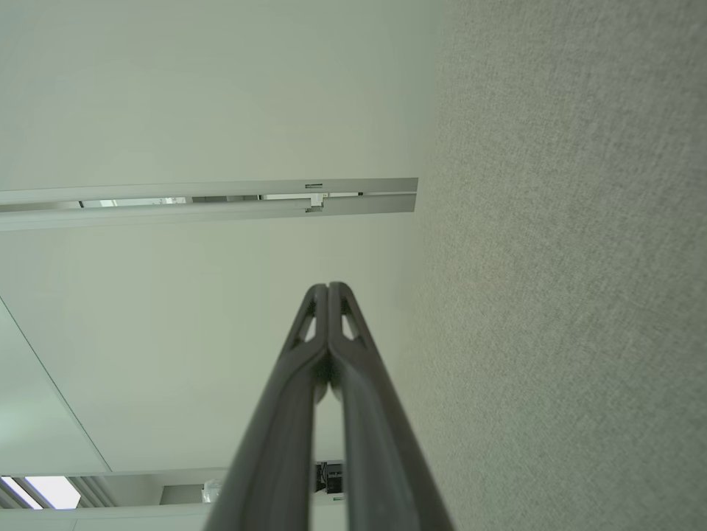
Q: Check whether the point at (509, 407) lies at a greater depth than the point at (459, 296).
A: no
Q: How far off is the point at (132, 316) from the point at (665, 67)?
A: 1.001 metres
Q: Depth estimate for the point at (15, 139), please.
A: 0.612 metres
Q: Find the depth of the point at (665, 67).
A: 0.138 metres
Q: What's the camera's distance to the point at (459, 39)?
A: 0.309 metres
